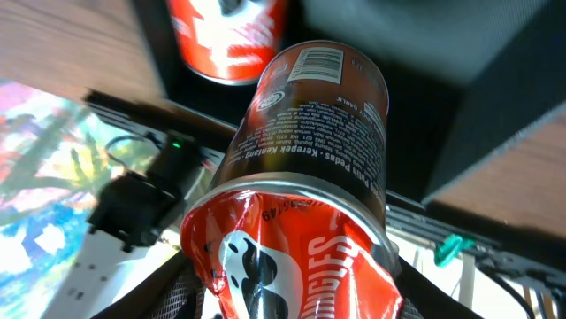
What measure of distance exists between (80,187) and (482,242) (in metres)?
1.421

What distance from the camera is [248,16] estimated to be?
144 millimetres

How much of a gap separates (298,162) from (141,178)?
0.344 metres

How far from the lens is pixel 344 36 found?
19.5 centimetres

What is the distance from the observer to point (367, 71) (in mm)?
121

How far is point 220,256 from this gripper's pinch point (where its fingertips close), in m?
0.025

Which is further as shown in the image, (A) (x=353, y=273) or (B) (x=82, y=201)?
(B) (x=82, y=201)

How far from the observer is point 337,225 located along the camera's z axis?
0.071 m

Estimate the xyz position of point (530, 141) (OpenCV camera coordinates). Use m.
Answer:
(0.181, -0.012, 0.205)

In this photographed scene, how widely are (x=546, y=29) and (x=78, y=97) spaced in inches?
24.31

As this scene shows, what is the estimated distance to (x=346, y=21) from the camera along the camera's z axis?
0.186 meters

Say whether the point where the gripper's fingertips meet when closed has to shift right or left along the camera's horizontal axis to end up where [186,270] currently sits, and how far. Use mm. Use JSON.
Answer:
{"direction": "left", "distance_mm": 25}

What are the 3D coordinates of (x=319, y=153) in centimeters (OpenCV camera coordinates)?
(1.1, -0.1, 8.0)

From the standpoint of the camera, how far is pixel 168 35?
0.592 ft

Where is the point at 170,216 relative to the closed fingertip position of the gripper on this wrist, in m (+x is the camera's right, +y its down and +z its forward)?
(-0.138, 0.038, 0.264)

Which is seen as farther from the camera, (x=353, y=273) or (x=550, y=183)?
(x=550, y=183)

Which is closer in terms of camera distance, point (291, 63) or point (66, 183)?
point (291, 63)

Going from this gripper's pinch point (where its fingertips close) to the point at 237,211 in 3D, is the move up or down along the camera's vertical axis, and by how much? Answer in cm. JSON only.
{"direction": "up", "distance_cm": 2.1}

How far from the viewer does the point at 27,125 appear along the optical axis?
0.945 m

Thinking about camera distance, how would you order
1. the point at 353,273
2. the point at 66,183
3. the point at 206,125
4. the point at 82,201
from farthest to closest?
the point at 82,201
the point at 66,183
the point at 206,125
the point at 353,273

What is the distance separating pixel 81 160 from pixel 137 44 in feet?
3.639

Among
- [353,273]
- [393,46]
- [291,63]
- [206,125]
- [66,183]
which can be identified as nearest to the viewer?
[353,273]

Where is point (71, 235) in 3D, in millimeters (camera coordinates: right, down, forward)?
(-938, 345, 1274)

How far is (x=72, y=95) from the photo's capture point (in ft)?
1.701

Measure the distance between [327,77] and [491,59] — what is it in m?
0.127

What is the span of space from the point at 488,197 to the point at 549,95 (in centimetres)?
20.6

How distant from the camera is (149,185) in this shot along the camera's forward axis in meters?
0.361
